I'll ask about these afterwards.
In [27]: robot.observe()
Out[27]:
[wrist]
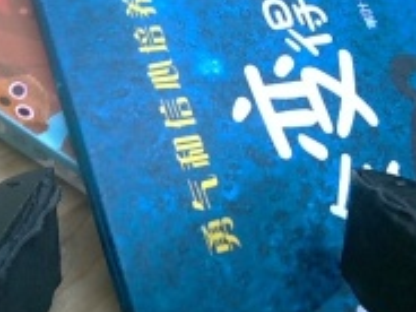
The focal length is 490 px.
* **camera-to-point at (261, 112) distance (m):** 0.104
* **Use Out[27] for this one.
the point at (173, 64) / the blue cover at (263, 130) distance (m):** 0.022
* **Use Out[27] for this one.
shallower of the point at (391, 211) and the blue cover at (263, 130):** point at (391, 211)
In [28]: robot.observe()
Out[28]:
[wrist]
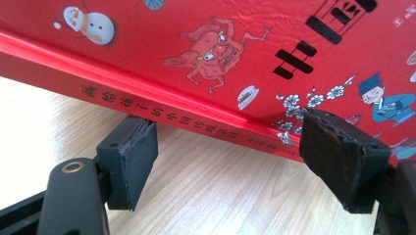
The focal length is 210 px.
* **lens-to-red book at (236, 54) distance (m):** 0.081
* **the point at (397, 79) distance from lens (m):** 0.092
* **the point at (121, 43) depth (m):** 0.075
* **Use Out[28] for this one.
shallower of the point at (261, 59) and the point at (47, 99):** point at (261, 59)
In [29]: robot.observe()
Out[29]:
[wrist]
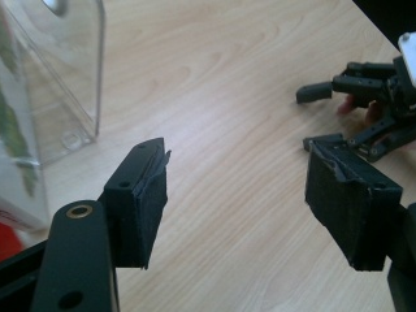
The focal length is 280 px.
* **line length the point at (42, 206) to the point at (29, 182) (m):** 0.027
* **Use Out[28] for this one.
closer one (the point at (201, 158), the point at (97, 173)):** point at (97, 173)
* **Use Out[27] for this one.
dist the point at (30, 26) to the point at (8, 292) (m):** 0.065
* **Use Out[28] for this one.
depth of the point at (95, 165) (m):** 0.068
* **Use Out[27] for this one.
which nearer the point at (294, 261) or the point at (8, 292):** point at (8, 292)
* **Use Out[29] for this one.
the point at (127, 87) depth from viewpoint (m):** 0.271
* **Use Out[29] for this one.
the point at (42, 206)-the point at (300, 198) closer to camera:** point at (42, 206)
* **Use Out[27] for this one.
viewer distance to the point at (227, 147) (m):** 0.097
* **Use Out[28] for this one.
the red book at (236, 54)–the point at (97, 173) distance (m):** 0.064
